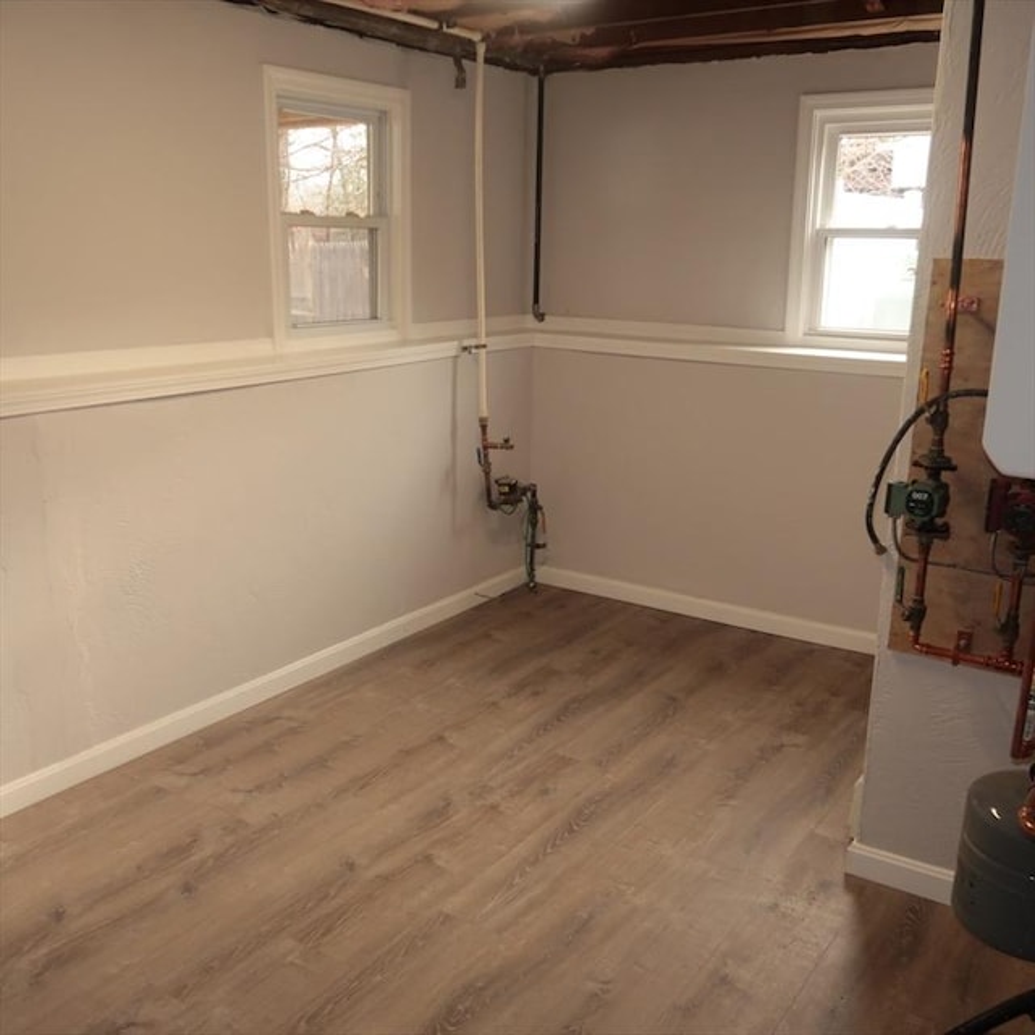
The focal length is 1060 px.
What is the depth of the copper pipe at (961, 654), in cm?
254.2
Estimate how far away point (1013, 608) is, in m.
2.439
